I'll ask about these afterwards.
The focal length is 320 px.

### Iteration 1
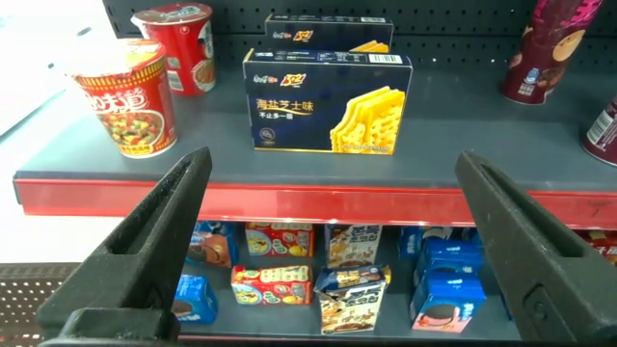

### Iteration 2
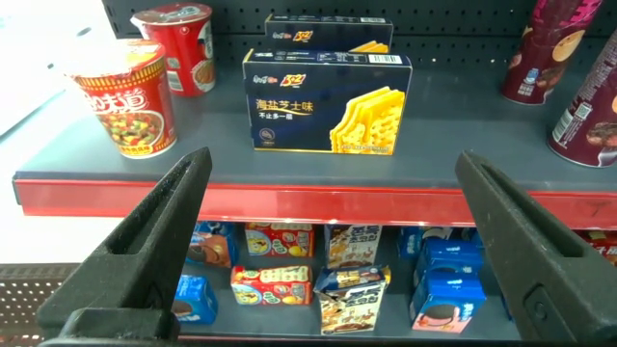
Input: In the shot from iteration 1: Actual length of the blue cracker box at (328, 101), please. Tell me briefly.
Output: close to 0.153m

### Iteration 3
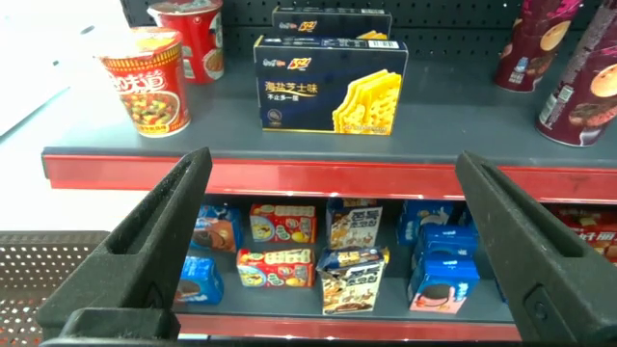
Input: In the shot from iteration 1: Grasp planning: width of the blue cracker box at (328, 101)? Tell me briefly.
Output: My estimate is 0.101m.
